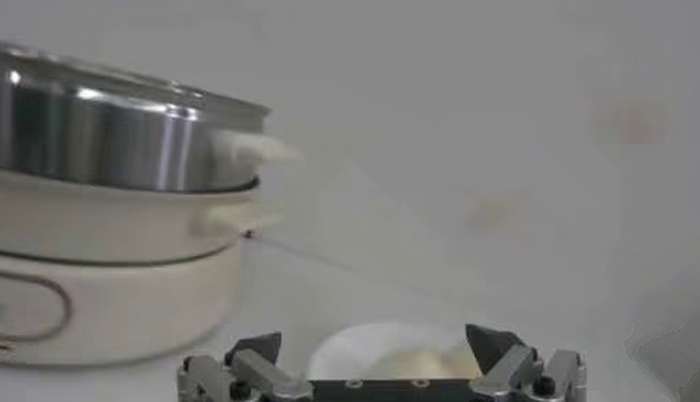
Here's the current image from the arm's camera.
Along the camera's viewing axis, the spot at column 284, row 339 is 47.3 cm out.
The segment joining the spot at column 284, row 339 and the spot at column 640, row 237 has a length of 51.5 cm.
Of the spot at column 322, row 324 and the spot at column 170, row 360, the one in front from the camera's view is the spot at column 170, row 360.
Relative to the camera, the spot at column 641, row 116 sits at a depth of 62.6 cm.
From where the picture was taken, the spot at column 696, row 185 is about 62.3 cm away.
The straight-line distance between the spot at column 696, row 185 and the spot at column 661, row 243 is 8.9 cm.
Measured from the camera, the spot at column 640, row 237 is 64.0 cm away.
